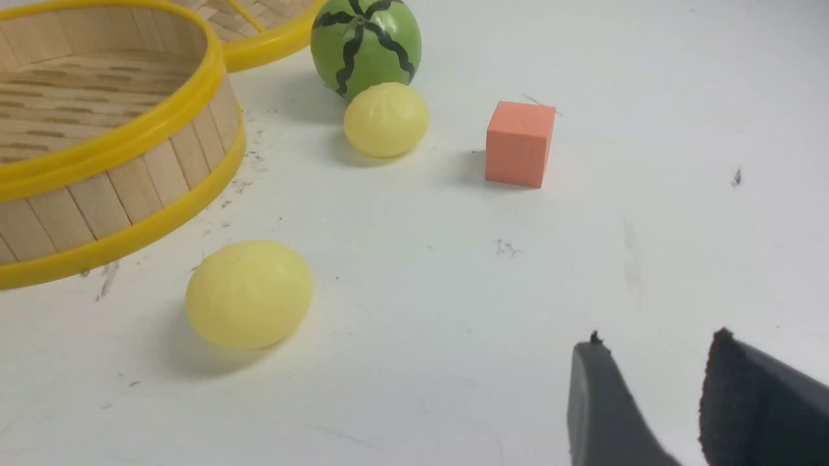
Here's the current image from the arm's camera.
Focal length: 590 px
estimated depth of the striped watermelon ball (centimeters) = 36.7
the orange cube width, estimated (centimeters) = 3.5
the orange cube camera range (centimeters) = 32.6
